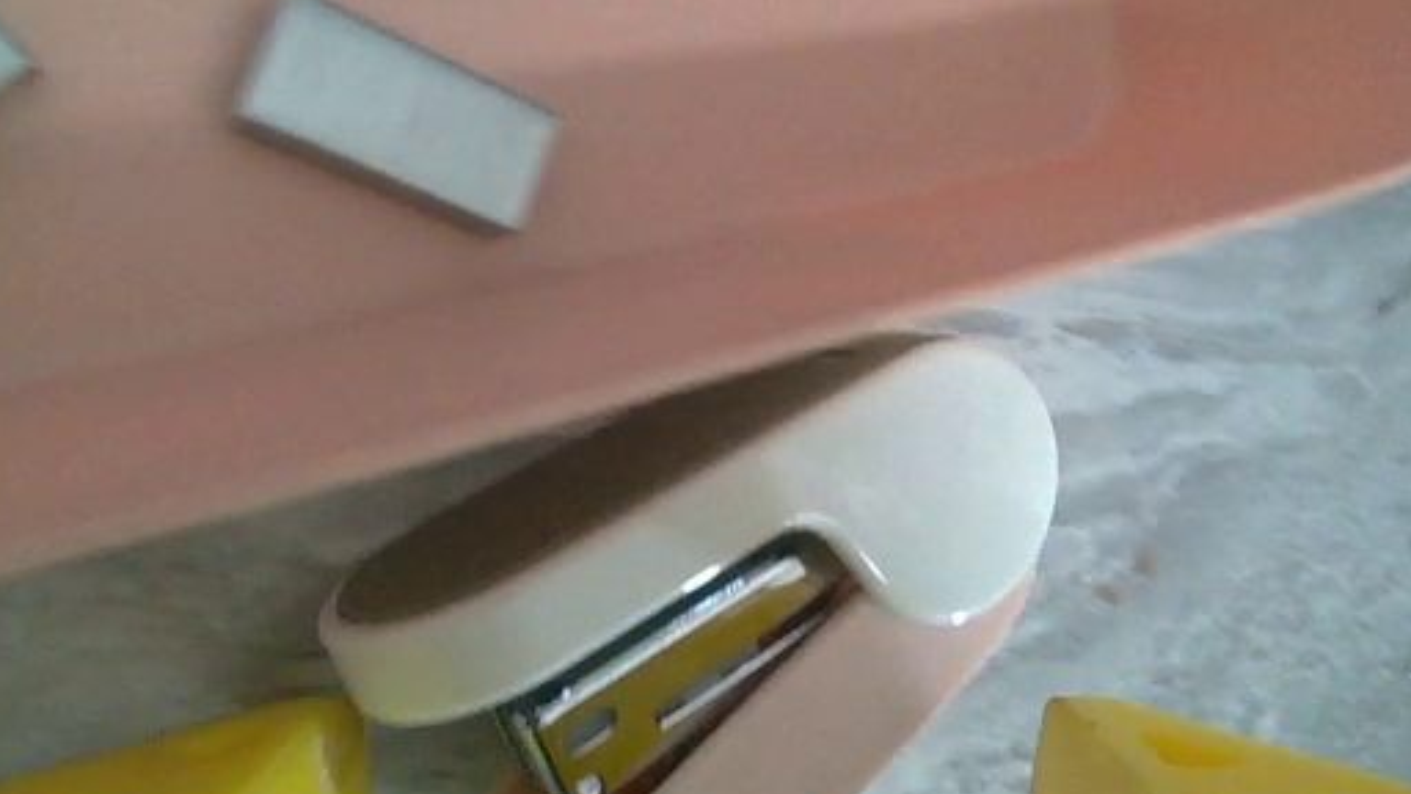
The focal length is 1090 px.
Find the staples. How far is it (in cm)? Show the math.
Location: (400, 106)
Opposite edges: (253, 51), (542, 169)
Size in the image = √((542 − 253)² + (169 − 51)²) = 312 px
Real size ≈ 2.6 cm
Depth = focal length × real size ÷ size in the image = 1090 × 2.6 ÷ 312 = 9.1 cm
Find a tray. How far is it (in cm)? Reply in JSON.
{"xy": [1404, 48], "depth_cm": 11.3}
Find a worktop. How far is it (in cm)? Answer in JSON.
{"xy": [1335, 489], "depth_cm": 16.9}
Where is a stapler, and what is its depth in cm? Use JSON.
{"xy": [728, 596], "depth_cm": 9.2}
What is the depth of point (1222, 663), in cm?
15.6
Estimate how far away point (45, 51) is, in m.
0.086
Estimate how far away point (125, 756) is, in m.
0.077
